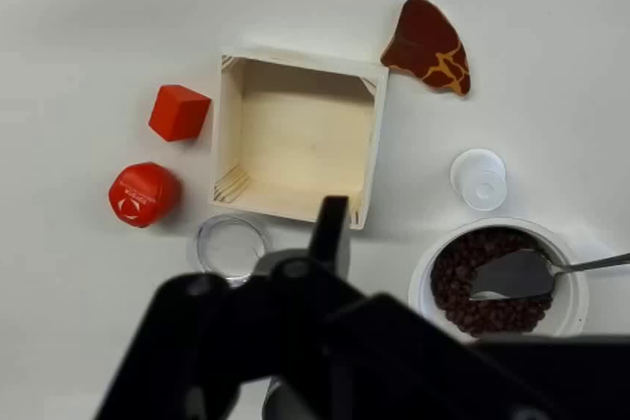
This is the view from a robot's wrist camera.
[request] Say the orange-red angular block at (181, 107) is blown leftward. Does it drift toward the middle or the edge of the image?
[reply] the edge
[request] A crop window starts centred on the image; to bring it closer to the orange-red angular block at (181, 107), should it slide left or right?
[reply] left
[request] If you could just squeeze the orange-red angular block at (181, 107) through an opening, would the box at (300, 102) make it through that same opening?
[reply] no
[request] Would the orange-red angular block at (181, 107) overhang the gripper less than the box at (300, 102) does?
[reply] yes
